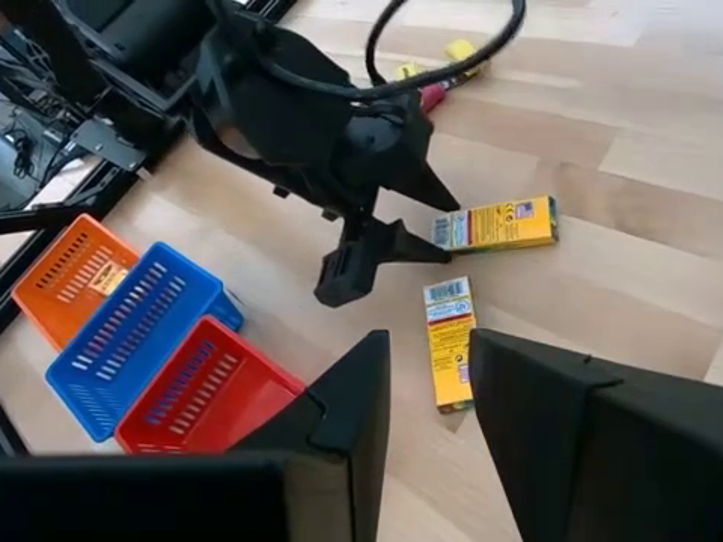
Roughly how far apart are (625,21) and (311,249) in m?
0.367

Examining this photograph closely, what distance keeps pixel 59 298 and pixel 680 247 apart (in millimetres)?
582

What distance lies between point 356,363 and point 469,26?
547mm

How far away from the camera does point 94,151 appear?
699 millimetres

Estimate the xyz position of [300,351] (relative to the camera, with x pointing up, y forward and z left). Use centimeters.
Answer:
(-6.7, 41.3, 5.0)

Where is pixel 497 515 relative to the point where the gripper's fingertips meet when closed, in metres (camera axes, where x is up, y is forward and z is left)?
(-0.130, 0.183, -0.066)

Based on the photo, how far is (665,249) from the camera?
0.327m

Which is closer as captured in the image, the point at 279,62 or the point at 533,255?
the point at 279,62

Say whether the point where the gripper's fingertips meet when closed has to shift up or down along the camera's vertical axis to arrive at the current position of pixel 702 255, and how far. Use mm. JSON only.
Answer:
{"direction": "up", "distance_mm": 29}

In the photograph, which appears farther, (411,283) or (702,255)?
(411,283)

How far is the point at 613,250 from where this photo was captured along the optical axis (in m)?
0.342

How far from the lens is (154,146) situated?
649mm

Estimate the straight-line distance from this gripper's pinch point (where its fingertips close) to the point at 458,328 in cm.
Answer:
25.4

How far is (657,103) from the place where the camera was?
387mm

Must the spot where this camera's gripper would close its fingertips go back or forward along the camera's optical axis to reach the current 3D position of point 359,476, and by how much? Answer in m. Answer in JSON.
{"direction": "back", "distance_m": 0.043}

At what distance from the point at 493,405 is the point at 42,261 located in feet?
1.886

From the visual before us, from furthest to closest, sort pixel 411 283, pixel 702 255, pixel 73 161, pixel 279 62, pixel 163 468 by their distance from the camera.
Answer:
pixel 73 161
pixel 411 283
pixel 702 255
pixel 279 62
pixel 163 468

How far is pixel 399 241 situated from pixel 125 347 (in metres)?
0.299

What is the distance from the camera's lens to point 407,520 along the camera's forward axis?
1.025ft

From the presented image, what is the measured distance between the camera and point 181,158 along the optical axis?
0.639 metres

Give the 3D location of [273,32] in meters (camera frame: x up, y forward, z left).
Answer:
(0.121, 0.249, 0.044)

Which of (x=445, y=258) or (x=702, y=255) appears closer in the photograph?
(x=702, y=255)

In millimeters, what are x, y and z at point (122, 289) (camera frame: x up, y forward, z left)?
(-17, 464, 220)

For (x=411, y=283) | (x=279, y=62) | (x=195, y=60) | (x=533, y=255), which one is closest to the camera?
(x=279, y=62)

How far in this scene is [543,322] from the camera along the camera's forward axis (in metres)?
0.338

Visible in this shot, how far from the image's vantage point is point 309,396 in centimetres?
7.4

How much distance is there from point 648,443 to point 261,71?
247 millimetres
